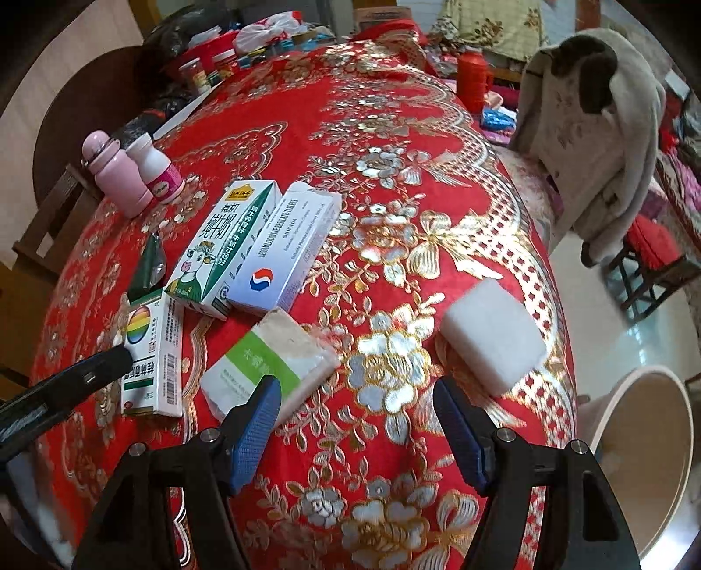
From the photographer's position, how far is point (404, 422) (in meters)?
0.143

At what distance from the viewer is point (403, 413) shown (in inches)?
5.71

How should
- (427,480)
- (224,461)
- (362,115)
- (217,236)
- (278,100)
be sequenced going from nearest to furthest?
(224,461)
(427,480)
(217,236)
(362,115)
(278,100)

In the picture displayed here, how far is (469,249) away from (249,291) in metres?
0.162

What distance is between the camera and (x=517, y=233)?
0.186 m

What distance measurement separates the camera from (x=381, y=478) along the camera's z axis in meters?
0.130

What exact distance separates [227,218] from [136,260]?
0.186 m

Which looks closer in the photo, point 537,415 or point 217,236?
point 537,415

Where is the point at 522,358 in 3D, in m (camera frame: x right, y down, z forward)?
(0.088, 0.024, 0.118)

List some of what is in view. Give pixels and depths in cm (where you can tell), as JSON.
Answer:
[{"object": "green-and-white milk carton", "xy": [219, 250], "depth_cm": 17.2}, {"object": "red-and-blue emblem", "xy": [260, 279], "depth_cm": 17.7}, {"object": "green band", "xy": [267, 364]}, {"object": "cream bin", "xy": [649, 465]}, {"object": "plain white foam block", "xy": [491, 338], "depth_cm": 12.6}]

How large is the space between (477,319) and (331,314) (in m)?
0.093

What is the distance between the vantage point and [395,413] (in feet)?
0.478

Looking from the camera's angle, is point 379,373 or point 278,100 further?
point 278,100

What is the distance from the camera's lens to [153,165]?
242 mm

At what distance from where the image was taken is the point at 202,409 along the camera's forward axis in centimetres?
16.2

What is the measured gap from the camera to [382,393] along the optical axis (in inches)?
5.98

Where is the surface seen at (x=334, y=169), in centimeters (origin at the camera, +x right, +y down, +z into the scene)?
(-1.9, -14.8, 25.3)

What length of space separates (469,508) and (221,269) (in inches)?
8.58
